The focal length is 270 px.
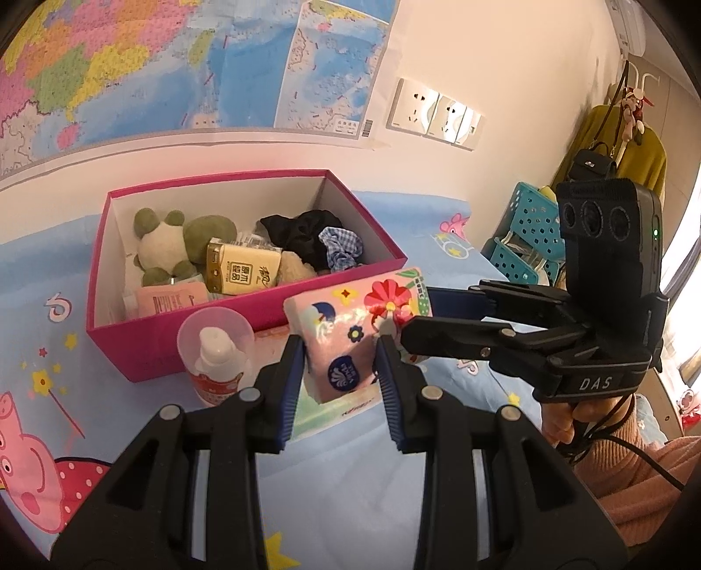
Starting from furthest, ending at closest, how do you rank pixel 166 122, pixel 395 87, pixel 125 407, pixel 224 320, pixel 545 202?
pixel 545 202
pixel 395 87
pixel 166 122
pixel 125 407
pixel 224 320

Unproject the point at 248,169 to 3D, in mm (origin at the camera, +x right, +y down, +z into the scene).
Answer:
(-123, -144, 328)

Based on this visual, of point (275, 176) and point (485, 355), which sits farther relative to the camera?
point (275, 176)

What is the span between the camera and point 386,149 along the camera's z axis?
40.8cm

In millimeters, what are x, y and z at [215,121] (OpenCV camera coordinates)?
(-149, -185, 259)

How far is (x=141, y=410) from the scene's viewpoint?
0.166 metres

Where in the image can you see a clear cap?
(217, 350)

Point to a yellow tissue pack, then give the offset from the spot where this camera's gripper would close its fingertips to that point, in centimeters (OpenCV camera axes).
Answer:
(243, 267), offset (-9.4, -4.4, 12.3)

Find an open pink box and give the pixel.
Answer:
(249, 312)

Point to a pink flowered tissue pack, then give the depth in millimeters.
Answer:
(351,338), 118 millimeters

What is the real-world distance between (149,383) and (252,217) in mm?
238

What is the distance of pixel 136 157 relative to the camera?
0.233m

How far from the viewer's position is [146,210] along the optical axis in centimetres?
22.9

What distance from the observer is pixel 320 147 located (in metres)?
0.356

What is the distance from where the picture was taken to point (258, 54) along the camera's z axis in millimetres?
223

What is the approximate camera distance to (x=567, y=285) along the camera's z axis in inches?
5.54

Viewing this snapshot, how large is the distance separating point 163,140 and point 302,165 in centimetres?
19.8

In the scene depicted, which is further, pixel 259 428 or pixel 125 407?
pixel 125 407

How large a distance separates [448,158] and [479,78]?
192mm

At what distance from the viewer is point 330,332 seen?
0.115 meters

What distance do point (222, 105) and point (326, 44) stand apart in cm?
15.1

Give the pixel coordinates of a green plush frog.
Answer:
(175,245)
